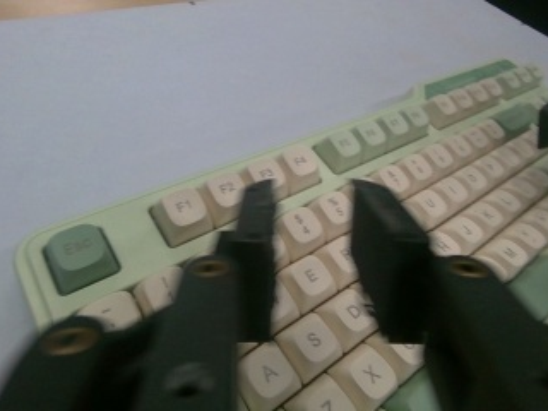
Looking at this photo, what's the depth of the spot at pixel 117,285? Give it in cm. 12.4 cm from the camera.
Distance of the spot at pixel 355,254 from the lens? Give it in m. Around 0.101 m.
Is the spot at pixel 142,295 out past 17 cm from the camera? nope
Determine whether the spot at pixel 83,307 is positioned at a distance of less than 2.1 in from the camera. nope
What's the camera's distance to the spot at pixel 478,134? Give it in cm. Its depth is about 21.5 cm.
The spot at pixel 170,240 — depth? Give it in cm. Around 13.7 cm.
